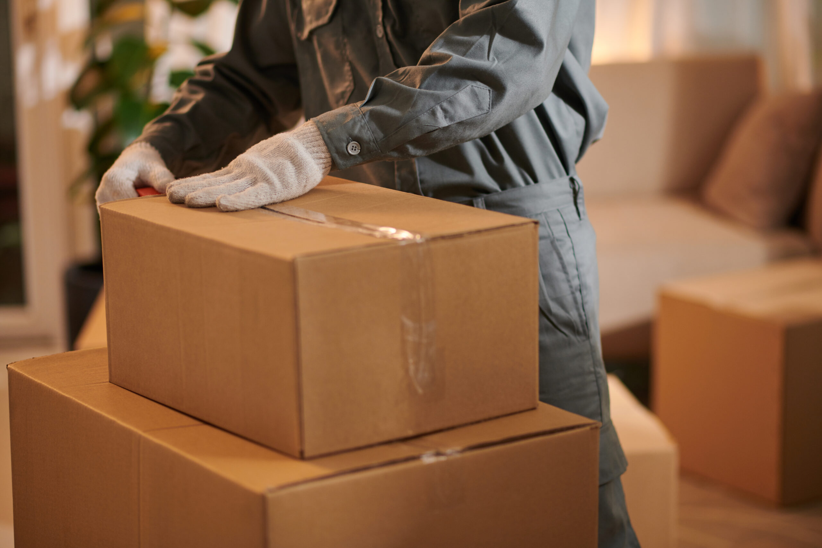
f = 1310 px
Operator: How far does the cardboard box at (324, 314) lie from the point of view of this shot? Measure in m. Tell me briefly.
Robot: Estimated at 1.39 m.
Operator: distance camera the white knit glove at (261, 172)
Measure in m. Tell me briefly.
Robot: Roughly 1.61 m.
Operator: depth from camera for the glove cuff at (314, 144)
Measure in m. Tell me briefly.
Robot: 1.65 m or so.
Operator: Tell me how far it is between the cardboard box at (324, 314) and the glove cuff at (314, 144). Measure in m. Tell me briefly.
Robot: approx 0.33 m
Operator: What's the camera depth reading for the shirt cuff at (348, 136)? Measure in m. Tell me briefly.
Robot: I'd estimate 1.64 m.
